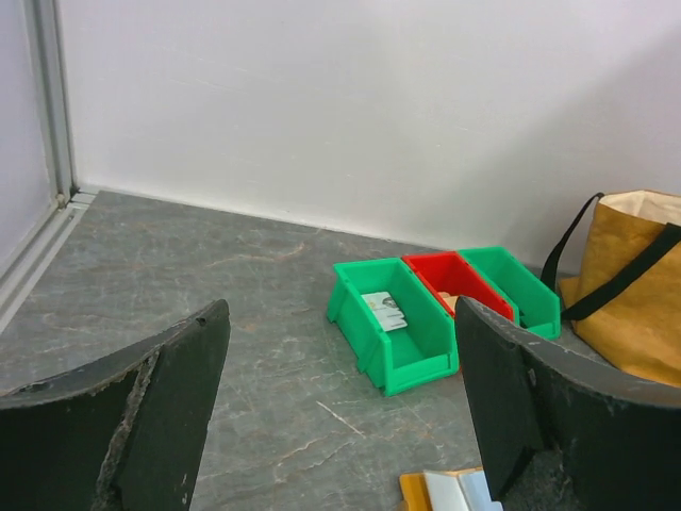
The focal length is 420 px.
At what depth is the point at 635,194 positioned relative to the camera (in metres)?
0.76

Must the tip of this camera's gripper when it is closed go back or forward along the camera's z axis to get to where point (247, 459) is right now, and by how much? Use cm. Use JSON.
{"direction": "forward", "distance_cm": 26.7}

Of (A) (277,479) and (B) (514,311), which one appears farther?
(B) (514,311)

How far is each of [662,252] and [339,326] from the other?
1.630 feet

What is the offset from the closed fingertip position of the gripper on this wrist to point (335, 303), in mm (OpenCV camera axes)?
(-14, 46, 436)

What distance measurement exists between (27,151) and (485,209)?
781 millimetres

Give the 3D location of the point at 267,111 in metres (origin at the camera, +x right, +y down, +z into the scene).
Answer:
(-0.129, -0.236, 0.675)

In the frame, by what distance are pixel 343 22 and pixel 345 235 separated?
1.157 feet

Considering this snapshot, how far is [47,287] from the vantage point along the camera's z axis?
50.4cm

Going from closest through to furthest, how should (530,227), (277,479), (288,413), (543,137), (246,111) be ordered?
(277,479), (288,413), (246,111), (543,137), (530,227)

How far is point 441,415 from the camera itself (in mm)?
526

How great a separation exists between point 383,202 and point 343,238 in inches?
4.25

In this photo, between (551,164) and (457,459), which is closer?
(457,459)

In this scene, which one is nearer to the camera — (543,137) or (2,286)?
(2,286)

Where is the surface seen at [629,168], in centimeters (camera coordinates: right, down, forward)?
(56.6, -17.6, 82.7)

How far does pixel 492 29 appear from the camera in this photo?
0.64 meters

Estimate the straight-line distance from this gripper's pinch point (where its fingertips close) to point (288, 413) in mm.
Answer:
361

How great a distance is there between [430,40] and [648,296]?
53.7 centimetres

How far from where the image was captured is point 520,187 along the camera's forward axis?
2.707ft

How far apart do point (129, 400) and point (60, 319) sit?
491mm

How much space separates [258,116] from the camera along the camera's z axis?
0.68m

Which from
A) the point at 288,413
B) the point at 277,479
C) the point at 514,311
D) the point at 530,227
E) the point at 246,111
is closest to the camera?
the point at 277,479

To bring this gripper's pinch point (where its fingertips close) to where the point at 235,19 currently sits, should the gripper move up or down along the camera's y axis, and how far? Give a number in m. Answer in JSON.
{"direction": "up", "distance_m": 0.360}

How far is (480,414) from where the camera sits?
0.12m

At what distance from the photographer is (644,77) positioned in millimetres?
717

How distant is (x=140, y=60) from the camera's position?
60.9cm

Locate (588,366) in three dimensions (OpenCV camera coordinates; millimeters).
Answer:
(51, 23, 88)
